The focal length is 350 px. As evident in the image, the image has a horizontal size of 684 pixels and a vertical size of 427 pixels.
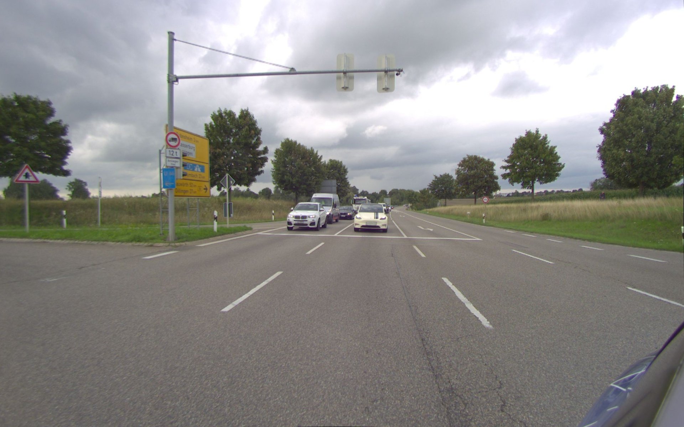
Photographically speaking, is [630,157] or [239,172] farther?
[630,157]

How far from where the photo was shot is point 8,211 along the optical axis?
80.0 ft

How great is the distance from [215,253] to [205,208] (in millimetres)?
25652

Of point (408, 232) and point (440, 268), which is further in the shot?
point (408, 232)

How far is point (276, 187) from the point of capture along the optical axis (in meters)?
53.2

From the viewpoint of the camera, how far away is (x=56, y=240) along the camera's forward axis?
13.2m

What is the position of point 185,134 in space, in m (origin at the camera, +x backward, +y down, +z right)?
(-15.24, -3.12, -6.56)

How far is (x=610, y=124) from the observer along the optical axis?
4097 centimetres

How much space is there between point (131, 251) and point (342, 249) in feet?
20.9

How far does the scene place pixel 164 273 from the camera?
7228 mm

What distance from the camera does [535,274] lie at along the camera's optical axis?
25.6 feet

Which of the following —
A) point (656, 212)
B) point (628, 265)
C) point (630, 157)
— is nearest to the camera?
point (628, 265)

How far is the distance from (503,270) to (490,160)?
6318cm

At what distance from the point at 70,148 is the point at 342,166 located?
165 ft

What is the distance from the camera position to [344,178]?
2919 inches

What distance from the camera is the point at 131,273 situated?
726 centimetres

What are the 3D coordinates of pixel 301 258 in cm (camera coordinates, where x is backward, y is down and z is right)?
(-966, 129, -98)

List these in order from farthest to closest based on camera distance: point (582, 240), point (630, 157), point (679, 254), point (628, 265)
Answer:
point (630, 157), point (582, 240), point (679, 254), point (628, 265)

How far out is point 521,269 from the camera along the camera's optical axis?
8393mm

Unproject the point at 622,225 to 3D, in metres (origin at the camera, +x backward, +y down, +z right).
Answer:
(-20.09, 0.86, 16.23)

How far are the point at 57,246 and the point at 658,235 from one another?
84.5ft

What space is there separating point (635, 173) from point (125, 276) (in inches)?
1934

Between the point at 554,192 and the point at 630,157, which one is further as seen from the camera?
the point at 554,192
